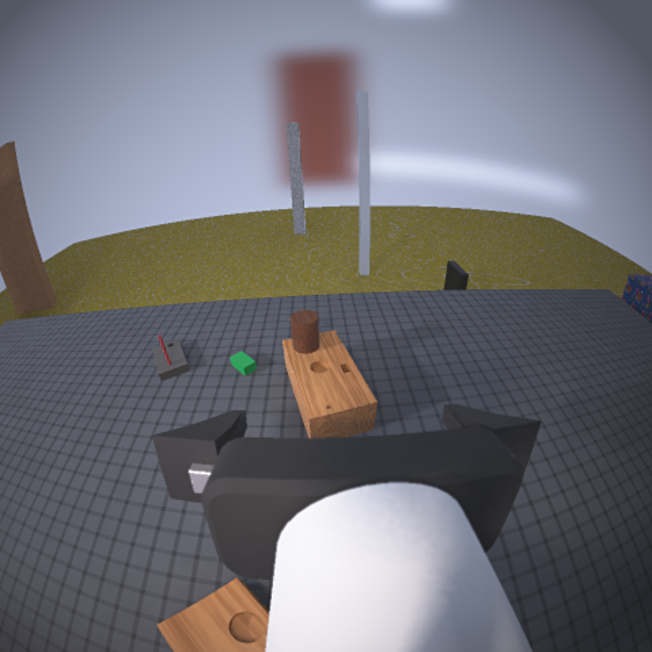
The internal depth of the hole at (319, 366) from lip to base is 0.9 centimeters.
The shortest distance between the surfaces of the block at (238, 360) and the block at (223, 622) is 26.4 centimeters.
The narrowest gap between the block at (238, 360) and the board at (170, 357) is 6.2 centimeters.
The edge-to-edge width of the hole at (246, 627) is 2.5 centimeters.
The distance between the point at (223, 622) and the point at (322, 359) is 28.5 centimeters.
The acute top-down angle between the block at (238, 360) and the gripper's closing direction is 46 degrees.
